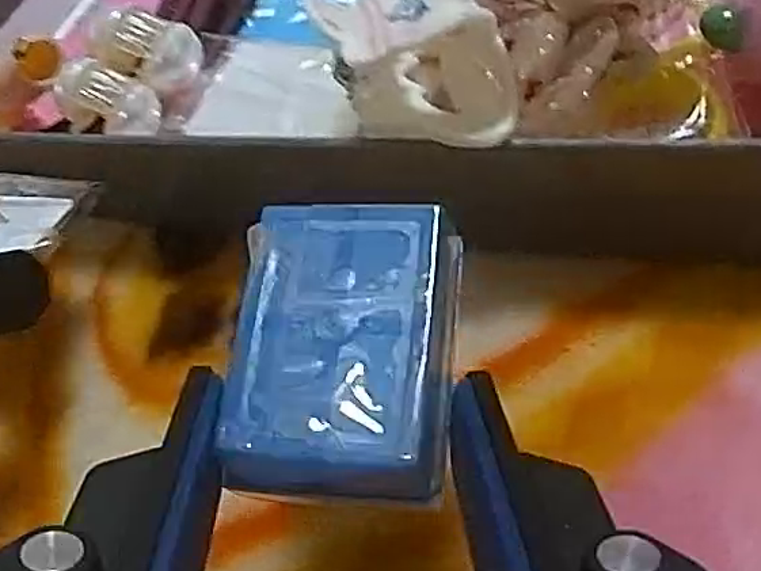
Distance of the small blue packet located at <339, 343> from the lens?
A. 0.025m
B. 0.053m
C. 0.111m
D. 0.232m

C

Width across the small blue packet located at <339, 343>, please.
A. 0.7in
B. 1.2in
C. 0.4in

B

